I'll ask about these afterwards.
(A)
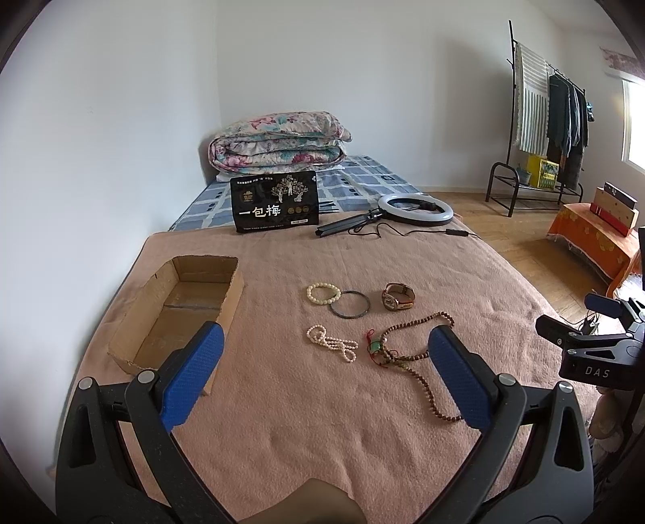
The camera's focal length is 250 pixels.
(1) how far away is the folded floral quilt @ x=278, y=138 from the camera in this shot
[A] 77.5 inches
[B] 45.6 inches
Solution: B
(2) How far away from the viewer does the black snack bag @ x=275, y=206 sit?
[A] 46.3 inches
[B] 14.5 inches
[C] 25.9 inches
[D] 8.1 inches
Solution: C
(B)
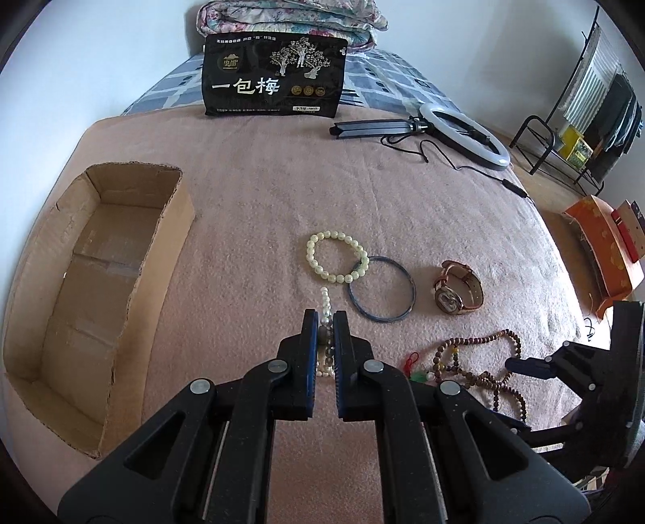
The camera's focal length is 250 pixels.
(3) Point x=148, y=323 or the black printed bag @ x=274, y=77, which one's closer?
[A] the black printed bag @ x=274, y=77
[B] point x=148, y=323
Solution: B
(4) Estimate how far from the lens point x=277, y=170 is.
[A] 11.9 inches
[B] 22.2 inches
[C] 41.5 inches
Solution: A
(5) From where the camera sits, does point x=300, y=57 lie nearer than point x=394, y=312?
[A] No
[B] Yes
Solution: A
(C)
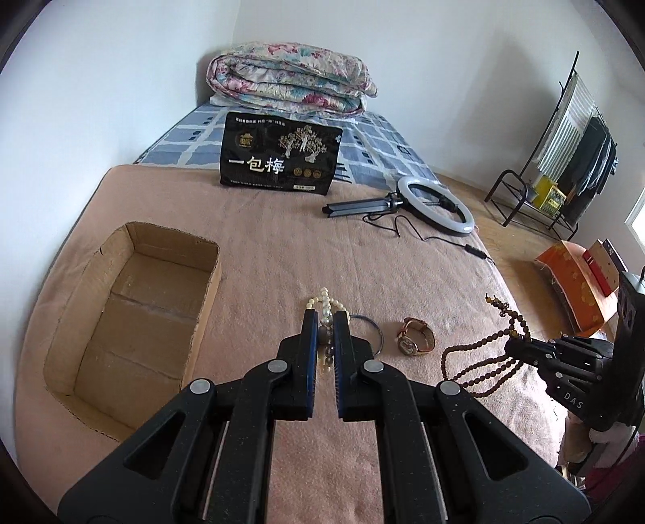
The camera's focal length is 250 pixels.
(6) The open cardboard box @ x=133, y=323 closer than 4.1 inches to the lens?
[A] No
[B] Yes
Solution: A
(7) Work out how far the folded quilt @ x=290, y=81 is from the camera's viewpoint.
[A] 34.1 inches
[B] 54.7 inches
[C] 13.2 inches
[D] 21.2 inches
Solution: A
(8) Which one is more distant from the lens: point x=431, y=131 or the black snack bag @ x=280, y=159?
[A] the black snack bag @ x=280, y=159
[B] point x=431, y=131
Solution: B
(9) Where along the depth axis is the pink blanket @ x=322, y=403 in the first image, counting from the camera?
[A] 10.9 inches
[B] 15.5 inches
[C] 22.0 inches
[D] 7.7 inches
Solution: A
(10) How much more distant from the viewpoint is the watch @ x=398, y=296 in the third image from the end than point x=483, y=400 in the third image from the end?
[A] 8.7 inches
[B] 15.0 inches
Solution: B
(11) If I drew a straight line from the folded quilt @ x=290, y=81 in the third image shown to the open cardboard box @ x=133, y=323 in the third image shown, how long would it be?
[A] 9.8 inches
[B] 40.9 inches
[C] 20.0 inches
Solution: B
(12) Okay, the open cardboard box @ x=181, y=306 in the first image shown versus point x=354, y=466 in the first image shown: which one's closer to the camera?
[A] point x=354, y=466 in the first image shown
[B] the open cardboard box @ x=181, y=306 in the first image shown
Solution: A
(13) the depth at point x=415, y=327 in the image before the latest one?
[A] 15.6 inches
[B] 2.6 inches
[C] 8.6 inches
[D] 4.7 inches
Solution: C
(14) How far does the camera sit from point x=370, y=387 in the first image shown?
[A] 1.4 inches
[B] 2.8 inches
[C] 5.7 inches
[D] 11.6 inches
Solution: D
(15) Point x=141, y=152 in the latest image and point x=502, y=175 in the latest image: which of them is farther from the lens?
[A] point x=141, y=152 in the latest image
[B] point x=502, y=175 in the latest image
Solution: B
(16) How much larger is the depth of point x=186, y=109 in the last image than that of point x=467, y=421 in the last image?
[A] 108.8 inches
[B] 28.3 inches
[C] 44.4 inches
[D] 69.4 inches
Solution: B
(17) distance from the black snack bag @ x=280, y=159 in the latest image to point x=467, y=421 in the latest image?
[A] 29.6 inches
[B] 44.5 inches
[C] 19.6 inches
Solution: C
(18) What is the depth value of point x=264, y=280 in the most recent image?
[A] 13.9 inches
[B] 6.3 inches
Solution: A
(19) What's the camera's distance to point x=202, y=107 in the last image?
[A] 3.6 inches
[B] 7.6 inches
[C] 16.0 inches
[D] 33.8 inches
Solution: D
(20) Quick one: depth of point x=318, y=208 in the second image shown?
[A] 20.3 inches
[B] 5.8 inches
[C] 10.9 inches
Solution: C
